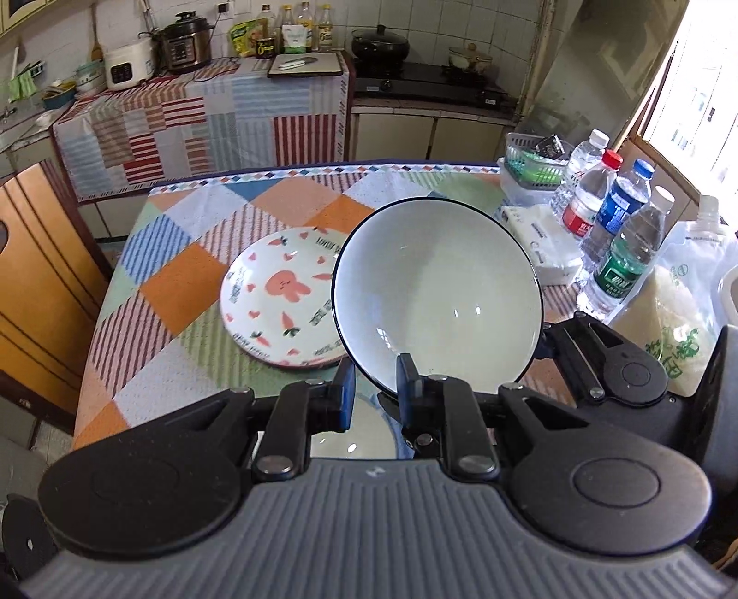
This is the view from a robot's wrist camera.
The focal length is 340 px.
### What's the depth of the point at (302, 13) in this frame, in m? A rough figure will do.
The camera is 1.16 m from the point at (302, 13).

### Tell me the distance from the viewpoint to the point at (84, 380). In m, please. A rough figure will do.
About 0.32 m from the camera.

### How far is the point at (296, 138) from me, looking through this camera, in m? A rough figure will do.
The depth is 1.27 m.

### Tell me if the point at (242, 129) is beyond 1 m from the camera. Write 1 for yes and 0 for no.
1

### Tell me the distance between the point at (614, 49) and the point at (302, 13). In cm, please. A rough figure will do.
Around 127 cm.

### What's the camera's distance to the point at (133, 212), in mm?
About 1323 mm from the camera.

